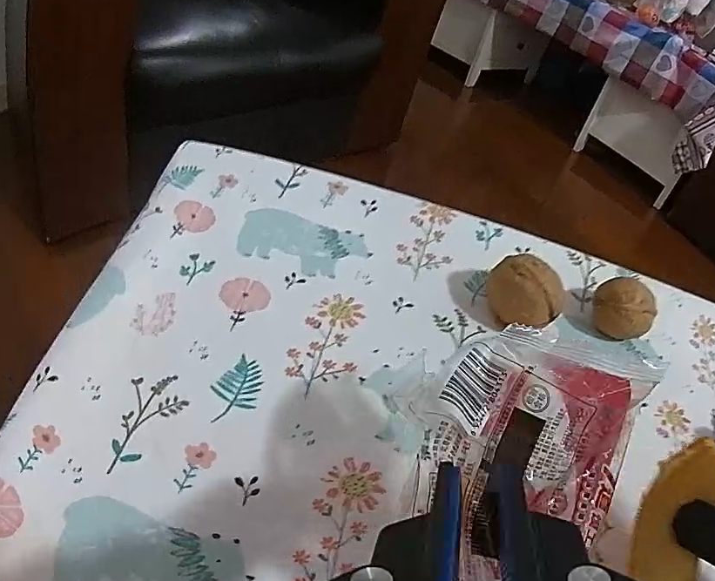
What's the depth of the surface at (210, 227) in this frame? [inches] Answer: ~10.4 in
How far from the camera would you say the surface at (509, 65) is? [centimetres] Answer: ~204.4 cm
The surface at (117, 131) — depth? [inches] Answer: ~33.4 in
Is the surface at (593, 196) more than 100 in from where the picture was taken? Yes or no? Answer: no
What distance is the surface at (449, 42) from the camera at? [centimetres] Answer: ~198.8 cm
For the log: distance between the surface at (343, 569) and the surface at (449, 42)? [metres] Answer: ~2.159 m
